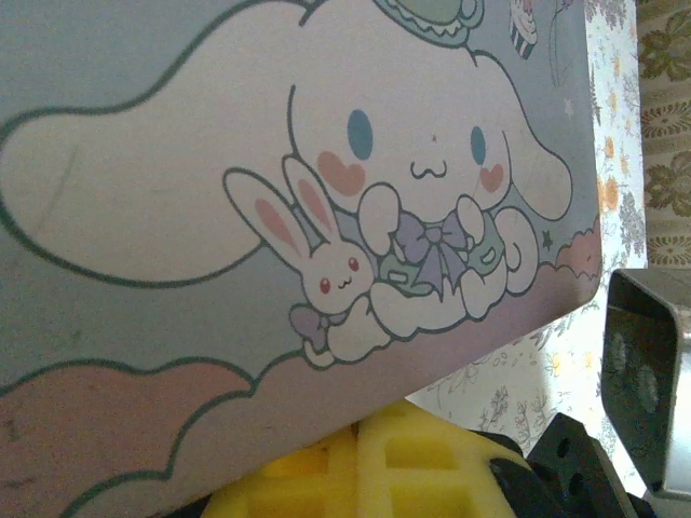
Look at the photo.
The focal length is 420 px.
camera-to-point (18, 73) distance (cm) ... 4.2
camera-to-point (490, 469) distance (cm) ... 6.0
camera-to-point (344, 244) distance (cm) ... 6.4
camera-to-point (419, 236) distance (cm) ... 7.3
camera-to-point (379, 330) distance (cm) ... 6.8
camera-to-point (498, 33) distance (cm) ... 8.4
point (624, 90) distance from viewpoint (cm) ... 38.5
